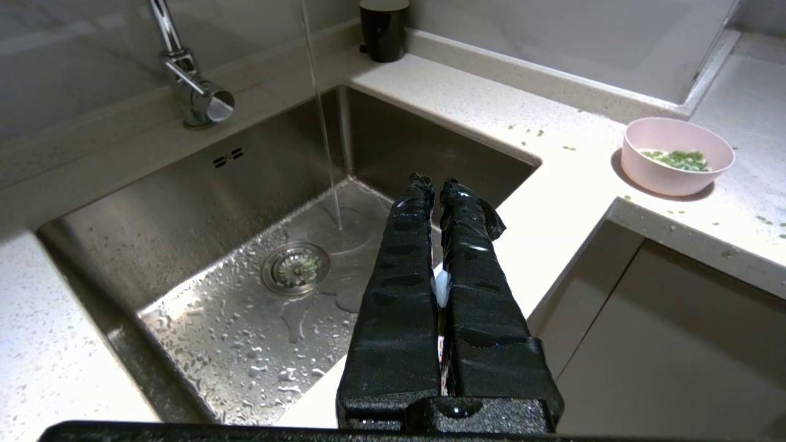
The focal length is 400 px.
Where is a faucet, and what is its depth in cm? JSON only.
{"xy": [206, 100], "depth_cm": 51.9}
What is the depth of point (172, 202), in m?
0.579
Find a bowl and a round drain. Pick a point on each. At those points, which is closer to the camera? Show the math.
Bowl: at (664, 134), depth ≈ 53.2 cm
Round drain: at (296, 266), depth ≈ 68.9 cm
Comparison: 53.2 < 68.9
Answer: bowl
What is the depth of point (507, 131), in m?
0.590
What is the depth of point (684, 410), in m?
0.611
